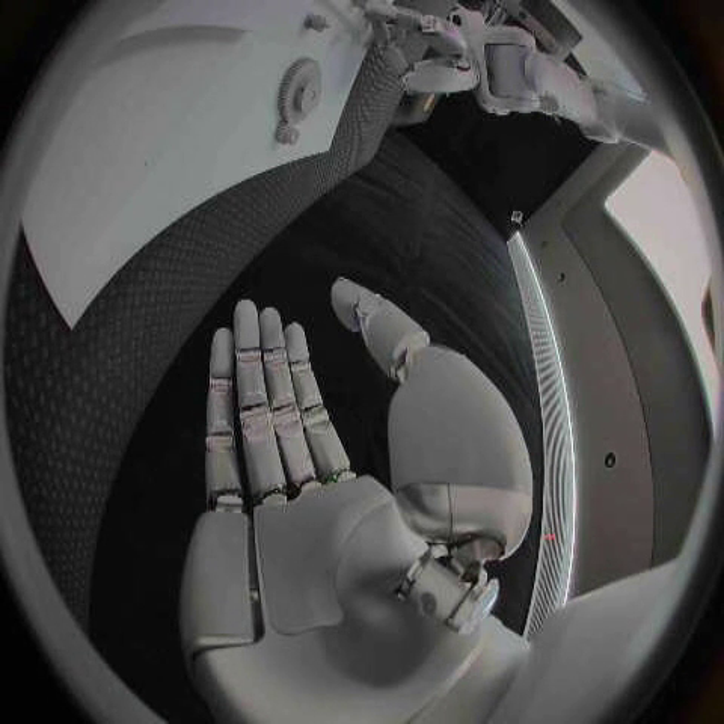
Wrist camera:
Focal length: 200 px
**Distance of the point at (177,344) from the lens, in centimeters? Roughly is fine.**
The point at (177,344) is at a depth of 18 cm.

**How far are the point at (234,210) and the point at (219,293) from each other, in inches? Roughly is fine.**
The distance separating the point at (234,210) and the point at (219,293) is roughly 4 in.

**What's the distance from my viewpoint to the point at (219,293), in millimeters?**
In camera coordinates, the point at (219,293) has a depth of 228 mm.

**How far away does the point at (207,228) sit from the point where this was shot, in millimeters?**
The range from the camera to the point at (207,228) is 151 mm.

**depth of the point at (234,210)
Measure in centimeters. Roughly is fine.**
The z-distance from the camera to the point at (234,210) is 18 cm.

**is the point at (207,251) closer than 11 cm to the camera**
no

